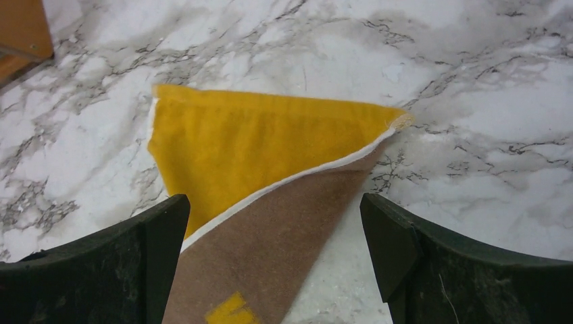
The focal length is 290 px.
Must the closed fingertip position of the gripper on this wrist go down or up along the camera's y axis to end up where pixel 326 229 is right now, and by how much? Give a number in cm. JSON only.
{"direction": "down", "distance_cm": 3.4}

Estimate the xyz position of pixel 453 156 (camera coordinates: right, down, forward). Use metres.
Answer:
(0.117, -0.006, 0.208)

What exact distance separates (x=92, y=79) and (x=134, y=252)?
0.293m

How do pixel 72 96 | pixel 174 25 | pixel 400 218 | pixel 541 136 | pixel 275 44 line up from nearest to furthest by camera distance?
pixel 400 218, pixel 541 136, pixel 275 44, pixel 174 25, pixel 72 96

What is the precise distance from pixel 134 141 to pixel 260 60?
5.97 inches

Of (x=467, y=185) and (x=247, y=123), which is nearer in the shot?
(x=467, y=185)

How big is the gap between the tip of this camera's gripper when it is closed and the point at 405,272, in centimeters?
7.1

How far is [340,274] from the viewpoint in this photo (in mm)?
228

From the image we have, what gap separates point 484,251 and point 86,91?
372 mm

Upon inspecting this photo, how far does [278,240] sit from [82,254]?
0.177 meters

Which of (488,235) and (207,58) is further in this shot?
(207,58)

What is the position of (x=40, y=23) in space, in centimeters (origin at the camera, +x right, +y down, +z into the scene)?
(-27.8, -15.8, 32.5)

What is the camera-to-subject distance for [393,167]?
0.220 metres

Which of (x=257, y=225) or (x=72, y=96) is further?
(x=72, y=96)

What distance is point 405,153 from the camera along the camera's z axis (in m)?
0.217

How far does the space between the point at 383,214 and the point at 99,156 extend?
303 mm

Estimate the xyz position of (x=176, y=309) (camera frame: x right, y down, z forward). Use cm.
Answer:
(-9.7, 12.5, 24.9)

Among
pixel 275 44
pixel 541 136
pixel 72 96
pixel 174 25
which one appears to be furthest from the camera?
pixel 72 96

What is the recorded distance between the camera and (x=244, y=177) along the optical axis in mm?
252

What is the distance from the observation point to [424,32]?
216 millimetres

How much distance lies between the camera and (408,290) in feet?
0.314

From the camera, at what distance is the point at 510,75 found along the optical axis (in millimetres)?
199

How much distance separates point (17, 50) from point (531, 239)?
47.8 centimetres

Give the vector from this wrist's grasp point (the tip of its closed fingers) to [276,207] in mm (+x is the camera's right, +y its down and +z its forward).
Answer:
(-3, 17, 91)

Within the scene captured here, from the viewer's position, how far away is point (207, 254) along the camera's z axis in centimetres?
24.6

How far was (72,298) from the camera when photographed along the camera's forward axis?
0.068m

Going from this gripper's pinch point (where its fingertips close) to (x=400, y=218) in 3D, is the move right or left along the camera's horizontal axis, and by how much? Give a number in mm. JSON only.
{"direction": "right", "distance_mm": 47}
